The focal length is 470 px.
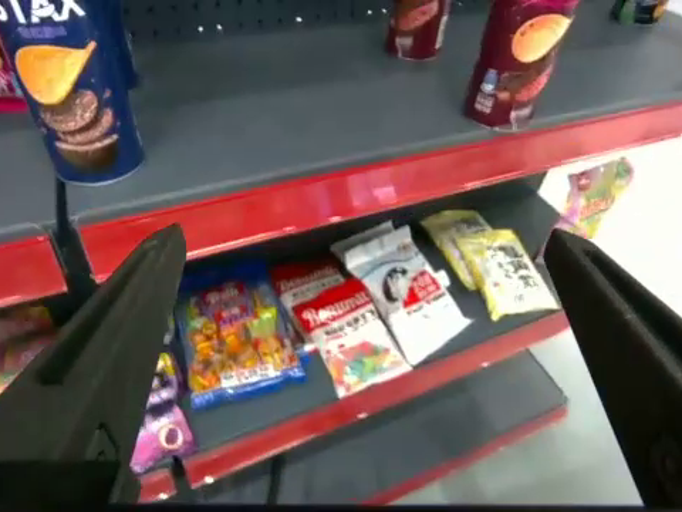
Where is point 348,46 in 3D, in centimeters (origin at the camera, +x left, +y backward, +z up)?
(-1.0, -54.8, 24.8)

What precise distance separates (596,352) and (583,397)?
1.40 metres

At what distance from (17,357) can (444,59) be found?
703mm

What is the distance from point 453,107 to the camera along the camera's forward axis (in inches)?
17.18

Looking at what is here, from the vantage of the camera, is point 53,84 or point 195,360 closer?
point 53,84

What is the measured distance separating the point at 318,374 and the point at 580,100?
1.581 ft

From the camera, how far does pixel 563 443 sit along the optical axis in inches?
47.19

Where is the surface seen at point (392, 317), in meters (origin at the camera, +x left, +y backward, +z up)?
(-0.084, -0.736, -0.099)

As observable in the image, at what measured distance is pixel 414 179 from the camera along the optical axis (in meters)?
0.39

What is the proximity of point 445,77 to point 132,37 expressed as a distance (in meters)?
0.35

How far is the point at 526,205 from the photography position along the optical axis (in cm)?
99.8

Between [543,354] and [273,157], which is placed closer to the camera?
[273,157]

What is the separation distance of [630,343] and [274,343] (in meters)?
0.62

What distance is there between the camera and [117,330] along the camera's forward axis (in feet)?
0.28

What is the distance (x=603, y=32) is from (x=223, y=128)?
1.790 ft

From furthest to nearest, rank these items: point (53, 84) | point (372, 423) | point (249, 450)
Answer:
point (372, 423)
point (249, 450)
point (53, 84)

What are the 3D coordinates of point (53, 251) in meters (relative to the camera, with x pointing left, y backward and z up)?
(0.190, -0.301, 0.003)

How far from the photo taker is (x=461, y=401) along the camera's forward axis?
1.12 m

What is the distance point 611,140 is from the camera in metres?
0.47

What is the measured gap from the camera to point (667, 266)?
173.6cm

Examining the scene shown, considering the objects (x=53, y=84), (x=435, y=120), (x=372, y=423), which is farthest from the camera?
(x=372, y=423)

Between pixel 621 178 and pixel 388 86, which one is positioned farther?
pixel 621 178

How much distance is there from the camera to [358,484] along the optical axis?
96.3 cm
